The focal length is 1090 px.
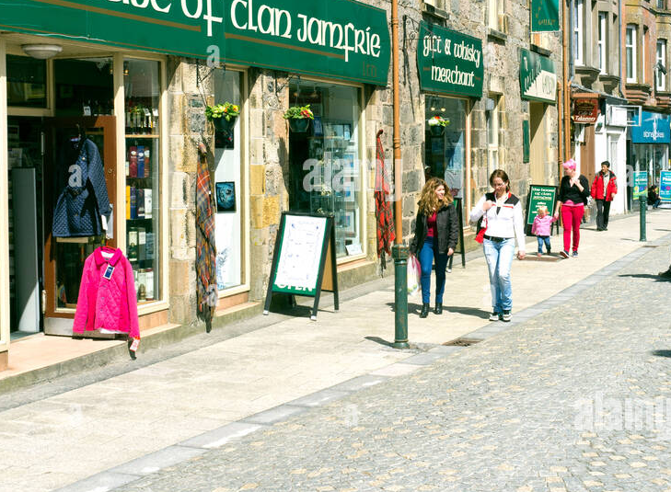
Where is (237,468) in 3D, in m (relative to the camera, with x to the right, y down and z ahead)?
(-0.60, 1.38, 6.81)

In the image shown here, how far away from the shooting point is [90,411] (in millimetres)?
8462

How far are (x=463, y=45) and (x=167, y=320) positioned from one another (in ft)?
35.6

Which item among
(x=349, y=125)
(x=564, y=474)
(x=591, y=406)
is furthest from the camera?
(x=349, y=125)

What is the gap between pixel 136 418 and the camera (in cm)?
824

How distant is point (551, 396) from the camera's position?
8.61 m

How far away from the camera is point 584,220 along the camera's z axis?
30.5 m

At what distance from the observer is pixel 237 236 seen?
1299 centimetres

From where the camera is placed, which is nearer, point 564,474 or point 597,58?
point 564,474

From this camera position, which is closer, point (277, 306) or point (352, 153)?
point (277, 306)

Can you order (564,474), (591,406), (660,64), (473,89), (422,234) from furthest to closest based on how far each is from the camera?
(660,64)
(473,89)
(422,234)
(591,406)
(564,474)

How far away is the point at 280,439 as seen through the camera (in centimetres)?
755

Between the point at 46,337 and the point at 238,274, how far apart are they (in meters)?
2.95

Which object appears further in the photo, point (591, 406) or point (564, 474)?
point (591, 406)

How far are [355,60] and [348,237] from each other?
8.70ft

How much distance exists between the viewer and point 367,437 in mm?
7503

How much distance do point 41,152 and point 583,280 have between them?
949 cm

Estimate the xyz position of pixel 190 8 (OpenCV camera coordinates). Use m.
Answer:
(-1.49, -2.46, 11.25)

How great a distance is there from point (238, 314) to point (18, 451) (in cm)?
547

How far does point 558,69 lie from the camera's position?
29289mm

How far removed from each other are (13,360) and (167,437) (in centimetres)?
251

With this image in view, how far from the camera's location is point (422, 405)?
8530 mm

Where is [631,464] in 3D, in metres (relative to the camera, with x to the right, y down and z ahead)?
(1.78, 1.31, 6.55)
